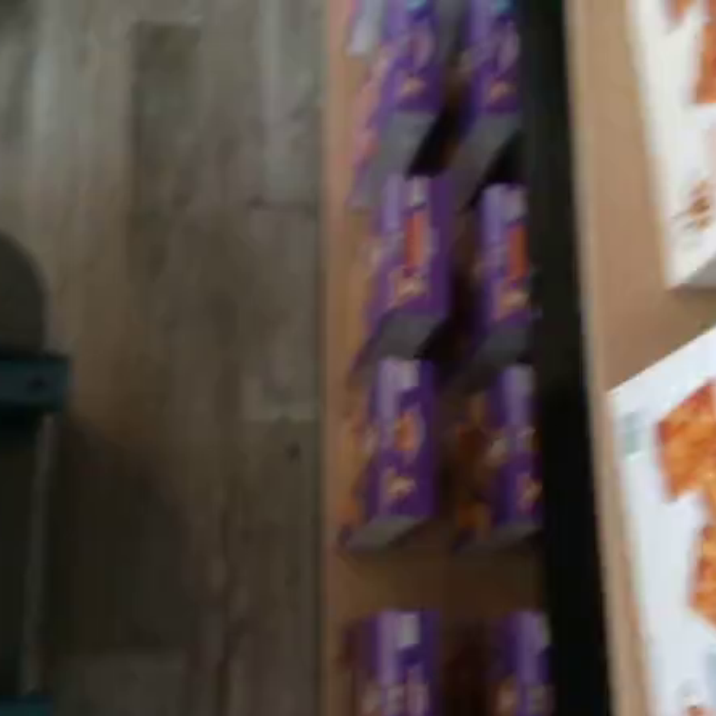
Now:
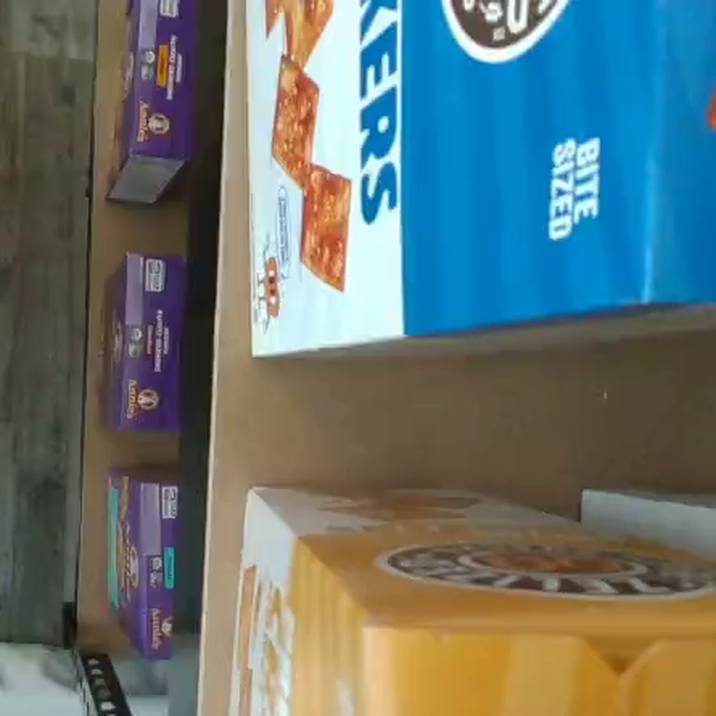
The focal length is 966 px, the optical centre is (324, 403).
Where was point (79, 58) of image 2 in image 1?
[299, 423]
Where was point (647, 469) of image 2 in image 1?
out of view
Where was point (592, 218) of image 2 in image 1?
out of view
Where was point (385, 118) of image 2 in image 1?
out of view
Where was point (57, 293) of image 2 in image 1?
[287, 642]
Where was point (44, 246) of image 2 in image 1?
[274, 598]
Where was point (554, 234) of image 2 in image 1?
out of view
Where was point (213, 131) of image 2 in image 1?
[584, 566]
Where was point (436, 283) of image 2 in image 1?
out of view
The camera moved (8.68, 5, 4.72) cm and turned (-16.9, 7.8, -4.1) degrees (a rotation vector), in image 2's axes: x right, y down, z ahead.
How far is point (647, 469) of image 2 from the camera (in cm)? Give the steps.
Same point in image 1: out of view, so can't triangulate
Estimated depth ~ 36.5 cm
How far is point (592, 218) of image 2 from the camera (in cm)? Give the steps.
Same point in image 1: out of view, so can't triangulate
Estimated depth ~ 13.2 cm
